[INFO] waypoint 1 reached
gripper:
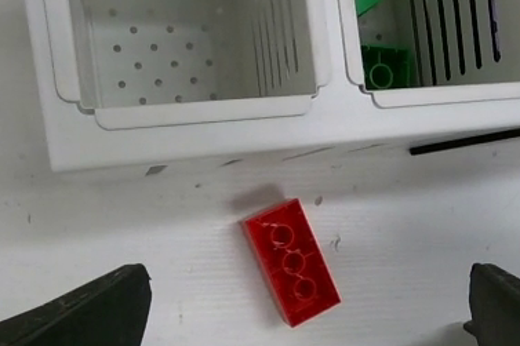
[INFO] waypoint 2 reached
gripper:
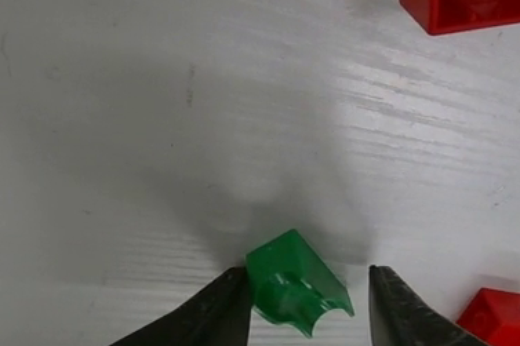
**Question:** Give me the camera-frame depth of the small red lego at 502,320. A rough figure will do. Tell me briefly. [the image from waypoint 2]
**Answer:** That's 6 inches.

